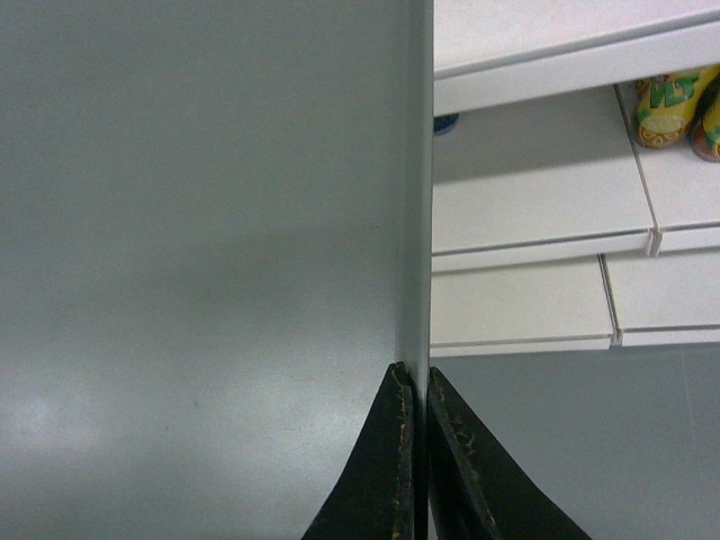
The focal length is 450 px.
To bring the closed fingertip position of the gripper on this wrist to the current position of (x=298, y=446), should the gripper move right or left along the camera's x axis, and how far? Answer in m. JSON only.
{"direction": "left", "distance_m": 0.026}

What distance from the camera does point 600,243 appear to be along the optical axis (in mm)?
556

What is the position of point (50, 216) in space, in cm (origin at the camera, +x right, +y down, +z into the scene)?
(-10.1, -2.0, 14.3)

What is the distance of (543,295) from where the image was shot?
791 millimetres

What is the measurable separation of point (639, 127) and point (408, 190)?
564mm

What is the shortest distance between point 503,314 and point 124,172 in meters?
0.74

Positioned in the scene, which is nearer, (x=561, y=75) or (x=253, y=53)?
(x=253, y=53)

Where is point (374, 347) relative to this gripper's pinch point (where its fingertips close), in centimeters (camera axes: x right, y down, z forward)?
(-0.8, -0.7, 0.8)

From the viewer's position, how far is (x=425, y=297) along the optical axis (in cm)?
10.1

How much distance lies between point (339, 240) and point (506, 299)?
735 millimetres

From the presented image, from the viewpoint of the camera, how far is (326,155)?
12.4cm

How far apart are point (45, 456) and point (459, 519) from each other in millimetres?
117

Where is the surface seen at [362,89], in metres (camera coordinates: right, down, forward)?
(-0.002, -0.053, 0.126)

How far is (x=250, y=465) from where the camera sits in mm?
109

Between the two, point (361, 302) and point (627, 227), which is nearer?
point (361, 302)

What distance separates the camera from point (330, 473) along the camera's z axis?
10.5cm

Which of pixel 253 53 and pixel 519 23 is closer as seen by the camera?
pixel 253 53

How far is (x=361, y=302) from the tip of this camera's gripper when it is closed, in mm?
23

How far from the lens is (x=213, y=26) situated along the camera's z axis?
14.3 cm

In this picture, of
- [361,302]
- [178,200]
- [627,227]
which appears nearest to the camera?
[361,302]

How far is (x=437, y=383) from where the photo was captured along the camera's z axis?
0.09m

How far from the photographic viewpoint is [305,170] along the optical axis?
0.410 feet

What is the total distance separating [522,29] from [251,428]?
33.7 centimetres

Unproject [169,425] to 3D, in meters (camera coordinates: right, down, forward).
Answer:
(-0.051, 0.038, 0.116)

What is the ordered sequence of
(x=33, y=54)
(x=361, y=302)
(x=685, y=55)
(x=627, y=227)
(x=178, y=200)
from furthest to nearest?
(x=627, y=227), (x=685, y=55), (x=33, y=54), (x=178, y=200), (x=361, y=302)

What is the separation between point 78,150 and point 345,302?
4.17 inches

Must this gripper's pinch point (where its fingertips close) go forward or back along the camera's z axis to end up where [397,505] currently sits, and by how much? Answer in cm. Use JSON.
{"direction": "back", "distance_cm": 3.9}
